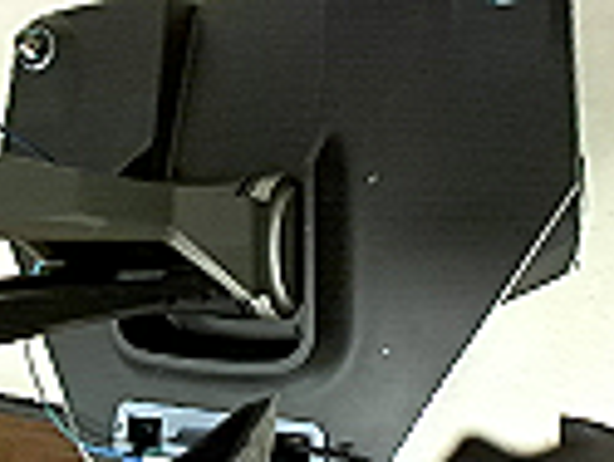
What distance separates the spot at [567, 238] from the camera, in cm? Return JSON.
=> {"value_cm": 36.7}
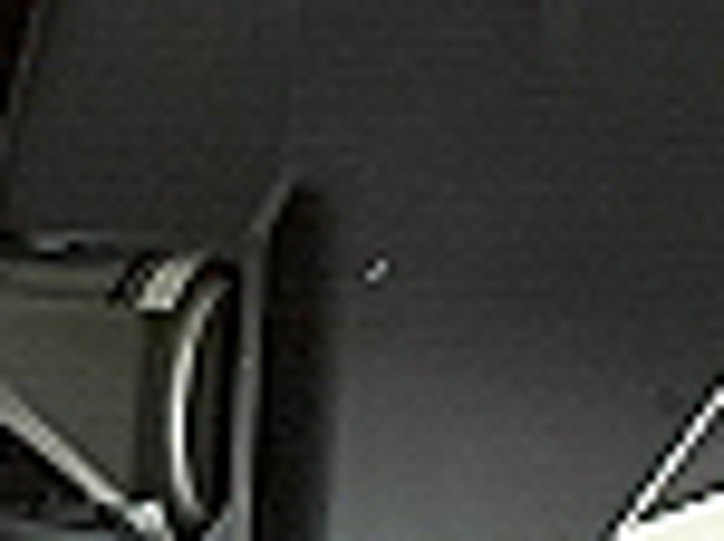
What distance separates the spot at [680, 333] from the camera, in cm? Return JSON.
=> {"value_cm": 38.0}
